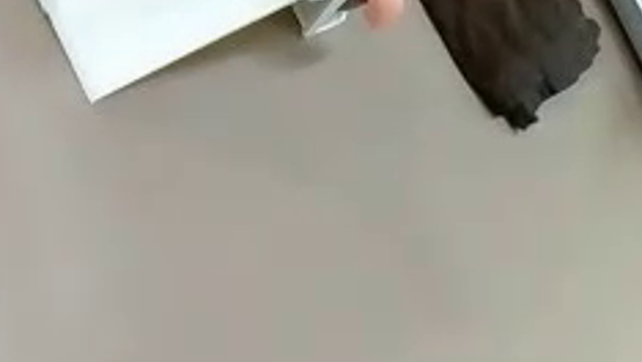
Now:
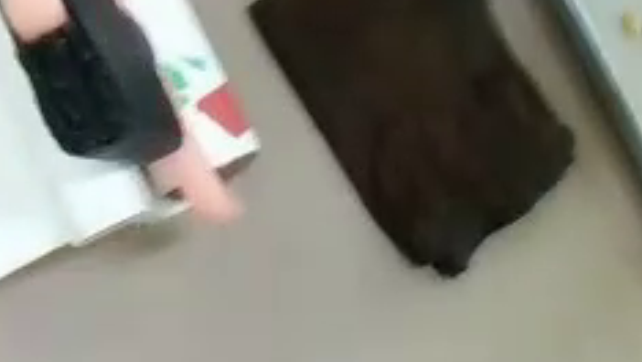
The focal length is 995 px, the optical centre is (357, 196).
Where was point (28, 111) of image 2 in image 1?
out of view
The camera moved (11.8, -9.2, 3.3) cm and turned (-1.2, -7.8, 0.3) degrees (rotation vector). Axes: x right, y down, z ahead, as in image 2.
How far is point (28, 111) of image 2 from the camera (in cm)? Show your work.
Same point in image 1: out of view, so can't triangulate
Depth by eye ≈ 29.4 cm
